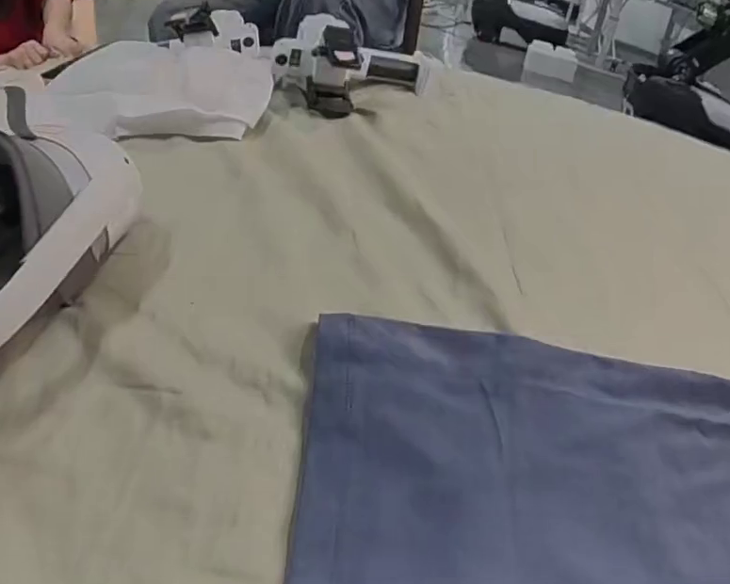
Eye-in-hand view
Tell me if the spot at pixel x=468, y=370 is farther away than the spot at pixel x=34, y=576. yes
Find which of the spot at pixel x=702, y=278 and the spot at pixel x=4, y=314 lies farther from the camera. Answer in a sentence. The spot at pixel x=702, y=278 sits farther back.
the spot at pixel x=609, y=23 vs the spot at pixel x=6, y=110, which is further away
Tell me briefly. Probably the spot at pixel x=609, y=23.
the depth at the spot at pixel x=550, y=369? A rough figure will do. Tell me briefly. Depth: 30 centimetres.
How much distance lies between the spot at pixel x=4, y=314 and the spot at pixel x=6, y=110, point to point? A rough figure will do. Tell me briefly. Somewhere around 16 centimetres.
